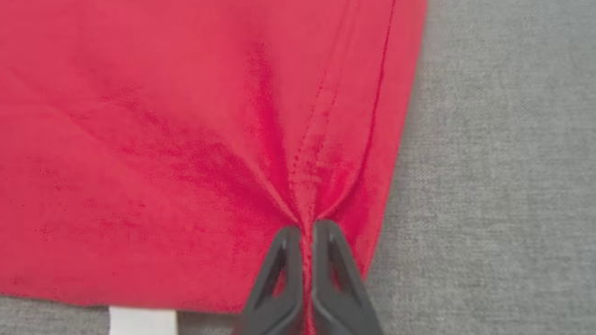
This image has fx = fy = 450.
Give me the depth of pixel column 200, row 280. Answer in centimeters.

12.1

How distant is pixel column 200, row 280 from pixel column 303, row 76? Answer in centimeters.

7.4

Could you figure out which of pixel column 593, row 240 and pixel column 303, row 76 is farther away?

pixel column 303, row 76

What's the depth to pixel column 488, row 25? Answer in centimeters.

16.0

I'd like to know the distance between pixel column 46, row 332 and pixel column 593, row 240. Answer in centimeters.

14.9

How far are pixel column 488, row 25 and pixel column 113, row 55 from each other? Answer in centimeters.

14.1

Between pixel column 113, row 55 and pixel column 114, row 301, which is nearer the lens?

pixel column 114, row 301

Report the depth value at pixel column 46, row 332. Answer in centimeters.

12.3

